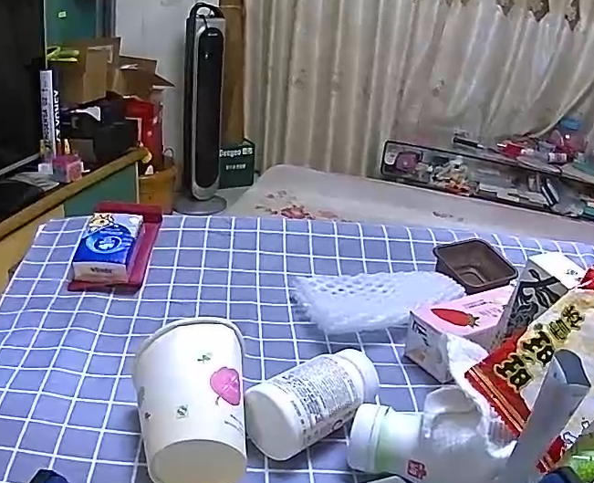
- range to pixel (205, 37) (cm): 237
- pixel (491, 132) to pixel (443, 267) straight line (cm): 261
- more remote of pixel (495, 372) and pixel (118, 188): pixel (118, 188)
